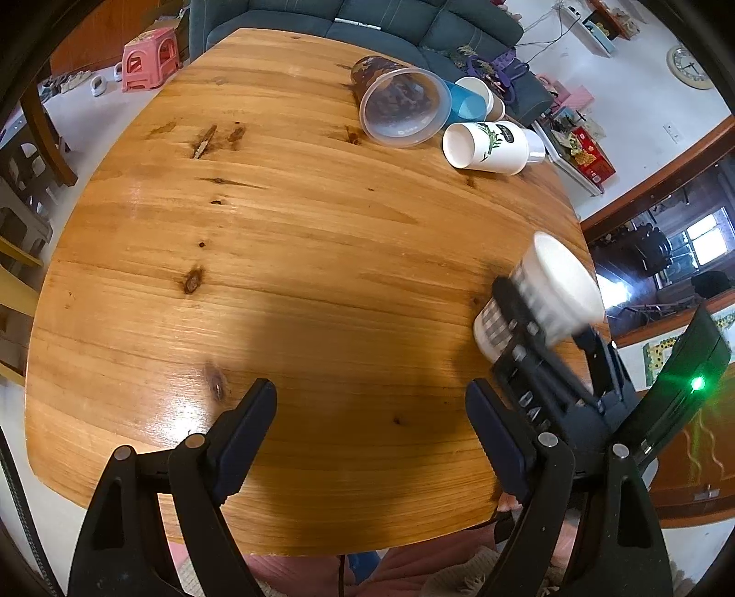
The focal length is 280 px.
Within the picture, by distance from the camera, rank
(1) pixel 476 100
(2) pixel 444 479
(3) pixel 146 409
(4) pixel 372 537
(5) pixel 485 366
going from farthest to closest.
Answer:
(1) pixel 476 100 > (5) pixel 485 366 > (2) pixel 444 479 > (4) pixel 372 537 > (3) pixel 146 409

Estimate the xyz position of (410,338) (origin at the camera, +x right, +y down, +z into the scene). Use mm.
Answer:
(28, 21, 186)

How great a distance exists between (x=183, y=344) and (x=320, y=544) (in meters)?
0.143

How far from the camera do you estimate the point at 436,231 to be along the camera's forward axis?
8.96 inches

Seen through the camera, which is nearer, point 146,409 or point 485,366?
point 146,409

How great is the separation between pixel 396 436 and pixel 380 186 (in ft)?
0.626

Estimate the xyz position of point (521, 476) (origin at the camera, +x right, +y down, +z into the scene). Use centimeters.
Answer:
(4.4, 4.9, 6.2)

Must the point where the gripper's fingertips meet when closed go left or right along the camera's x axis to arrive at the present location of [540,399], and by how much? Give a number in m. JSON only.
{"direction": "right", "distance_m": 0.079}

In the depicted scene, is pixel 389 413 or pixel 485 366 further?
pixel 485 366

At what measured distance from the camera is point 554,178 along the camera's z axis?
0.407 m

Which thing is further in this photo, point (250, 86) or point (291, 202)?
point (250, 86)

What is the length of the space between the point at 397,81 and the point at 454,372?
0.277 meters

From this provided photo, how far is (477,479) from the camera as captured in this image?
0.561 feet

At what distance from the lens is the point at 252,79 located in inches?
8.57

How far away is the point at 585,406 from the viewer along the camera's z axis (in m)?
0.110

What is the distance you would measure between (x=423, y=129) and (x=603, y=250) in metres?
2.540

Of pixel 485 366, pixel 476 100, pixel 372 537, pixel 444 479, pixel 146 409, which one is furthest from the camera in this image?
pixel 476 100

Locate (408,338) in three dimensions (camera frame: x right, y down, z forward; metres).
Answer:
(0.027, 0.021, 0.186)

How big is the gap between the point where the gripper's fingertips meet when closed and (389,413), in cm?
4.8

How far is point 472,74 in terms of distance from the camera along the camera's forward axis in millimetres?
1031

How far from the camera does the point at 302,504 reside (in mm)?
129

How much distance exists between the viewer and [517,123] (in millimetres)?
439

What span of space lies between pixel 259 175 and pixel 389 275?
4.83 inches

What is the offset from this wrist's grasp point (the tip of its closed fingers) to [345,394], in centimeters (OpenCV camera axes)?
(-1.3, 1.6, 2.9)

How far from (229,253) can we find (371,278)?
95 millimetres

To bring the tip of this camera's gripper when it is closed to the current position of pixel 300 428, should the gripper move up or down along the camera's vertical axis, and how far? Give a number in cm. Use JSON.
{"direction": "down", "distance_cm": 3.3}

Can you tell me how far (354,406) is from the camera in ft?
0.522
